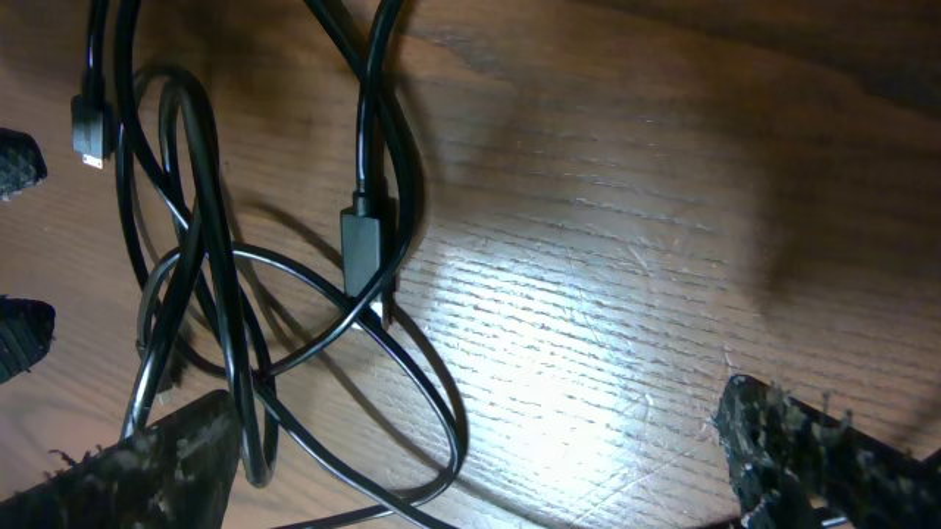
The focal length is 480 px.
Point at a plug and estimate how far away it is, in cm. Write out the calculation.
Pixel: (93, 116)
Edge pixels: (91, 99), (91, 165)
Size in pixels = 165 - 99 = 66 px
True size ~ 2.4 cm
Depth = focal length * true size / size in pixels = 480 * 2.4 / 66 = 17.5 cm
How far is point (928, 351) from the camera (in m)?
0.101
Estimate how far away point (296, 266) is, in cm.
15.3
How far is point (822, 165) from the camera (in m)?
0.097
